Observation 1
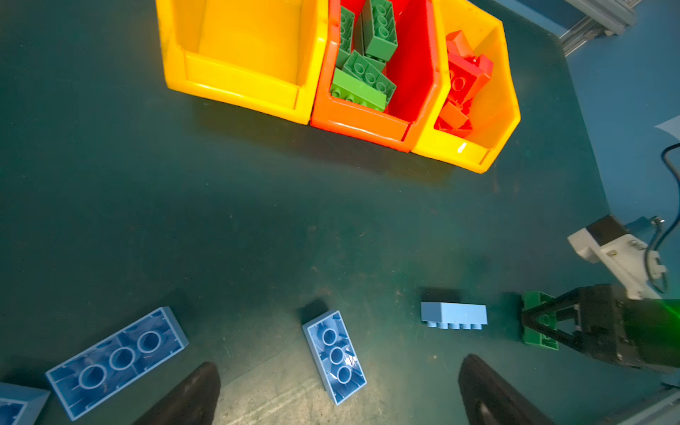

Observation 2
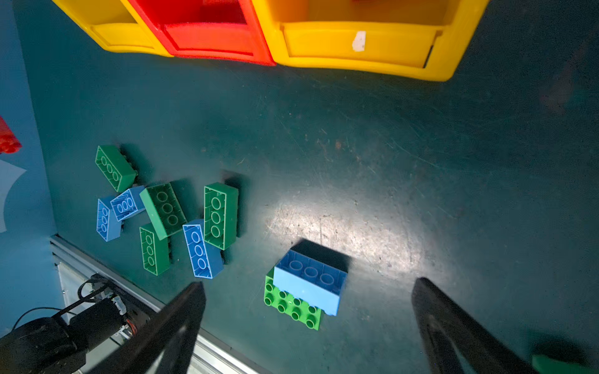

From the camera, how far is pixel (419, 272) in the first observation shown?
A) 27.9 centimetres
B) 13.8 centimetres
A) 27.9 centimetres
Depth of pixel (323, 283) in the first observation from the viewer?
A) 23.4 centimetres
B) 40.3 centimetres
A) 23.4 centimetres
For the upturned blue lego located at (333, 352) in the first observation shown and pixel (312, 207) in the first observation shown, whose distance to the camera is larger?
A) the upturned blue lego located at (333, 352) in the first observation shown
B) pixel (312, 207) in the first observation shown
B) pixel (312, 207) in the first observation shown
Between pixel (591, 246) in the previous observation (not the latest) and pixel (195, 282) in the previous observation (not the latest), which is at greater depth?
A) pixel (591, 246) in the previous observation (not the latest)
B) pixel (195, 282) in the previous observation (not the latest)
A) pixel (591, 246) in the previous observation (not the latest)
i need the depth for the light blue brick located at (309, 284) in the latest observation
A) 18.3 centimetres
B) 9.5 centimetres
A) 18.3 centimetres
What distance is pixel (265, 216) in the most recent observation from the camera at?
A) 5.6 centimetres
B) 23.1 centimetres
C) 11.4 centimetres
B) 23.1 centimetres
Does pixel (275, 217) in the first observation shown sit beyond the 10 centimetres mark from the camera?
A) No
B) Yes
B) Yes
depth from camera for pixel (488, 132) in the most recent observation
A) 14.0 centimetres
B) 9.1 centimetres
A) 14.0 centimetres
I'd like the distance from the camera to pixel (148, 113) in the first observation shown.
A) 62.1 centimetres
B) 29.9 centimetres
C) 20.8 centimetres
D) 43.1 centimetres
C) 20.8 centimetres
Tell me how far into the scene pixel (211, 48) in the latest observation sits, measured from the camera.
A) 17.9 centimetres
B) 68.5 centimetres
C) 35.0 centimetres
A) 17.9 centimetres
